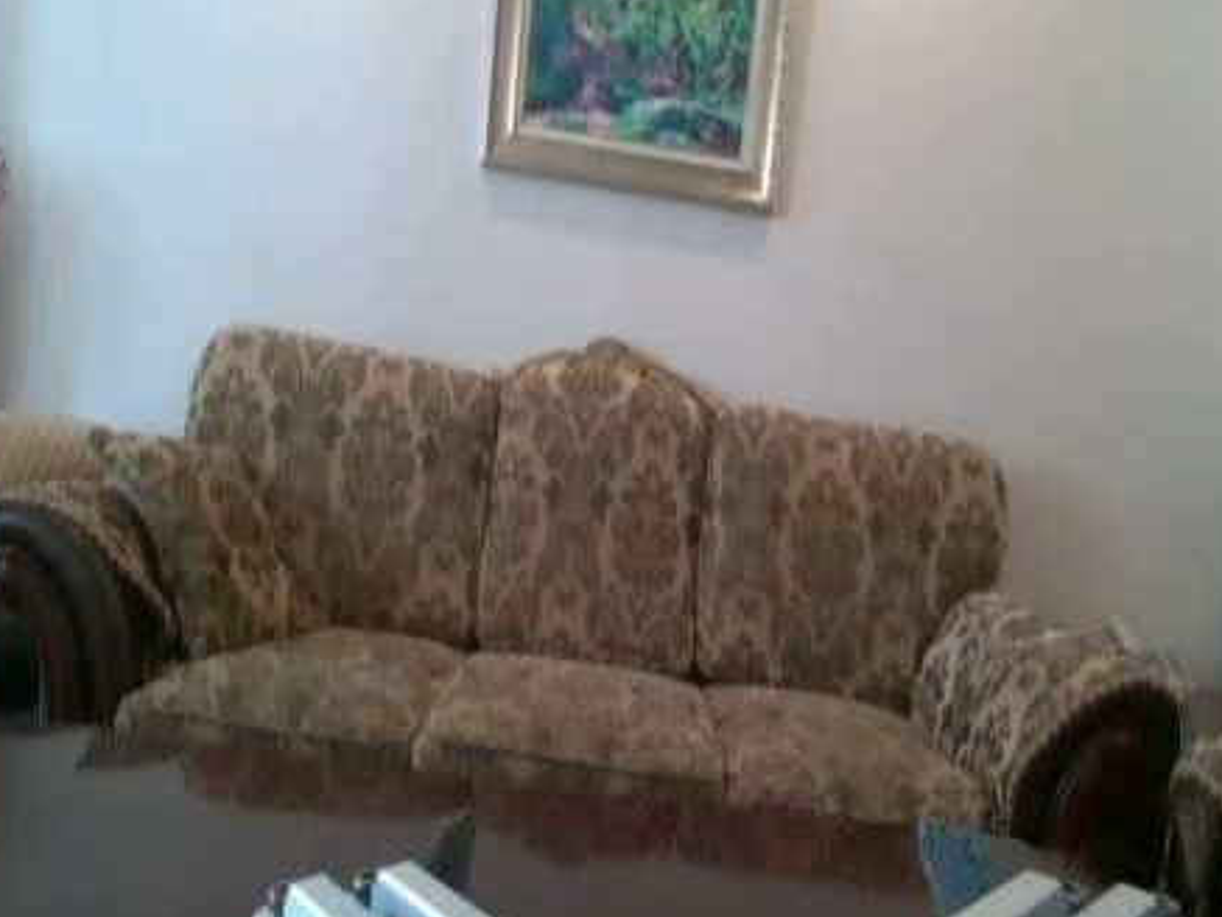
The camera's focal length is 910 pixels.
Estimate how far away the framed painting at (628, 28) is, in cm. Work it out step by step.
True span ≈ 79.1 cm
Opposite edges: (497, 18), (787, 41)
Span in the image = √((787 - 497)² + (41 - 18)²) = 291 px
Distance = focal length × true span / span in the image = 910 × 79.1 / 291 = 247.4 cm
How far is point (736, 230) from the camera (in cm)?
254.8
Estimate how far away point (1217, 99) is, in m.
2.540
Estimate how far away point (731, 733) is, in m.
1.854
